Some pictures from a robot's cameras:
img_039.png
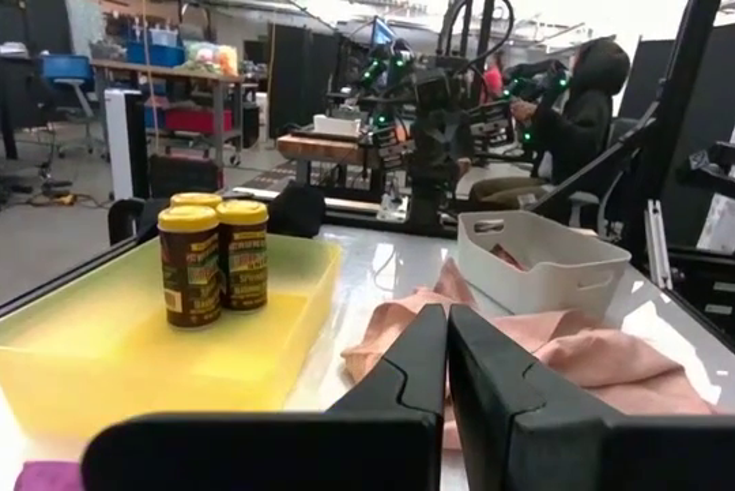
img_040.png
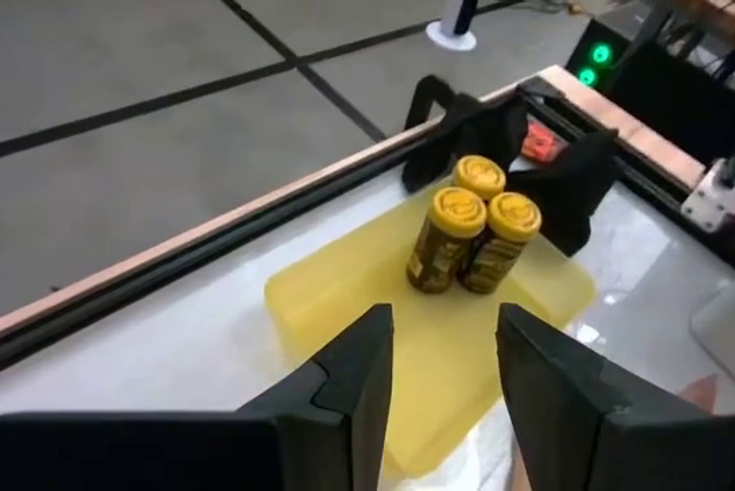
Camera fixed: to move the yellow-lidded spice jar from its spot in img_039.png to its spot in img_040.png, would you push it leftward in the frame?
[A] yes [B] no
[B] no
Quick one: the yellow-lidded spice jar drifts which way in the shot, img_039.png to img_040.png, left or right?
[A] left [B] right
[B] right
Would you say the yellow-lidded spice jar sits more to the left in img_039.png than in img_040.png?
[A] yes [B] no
[A] yes
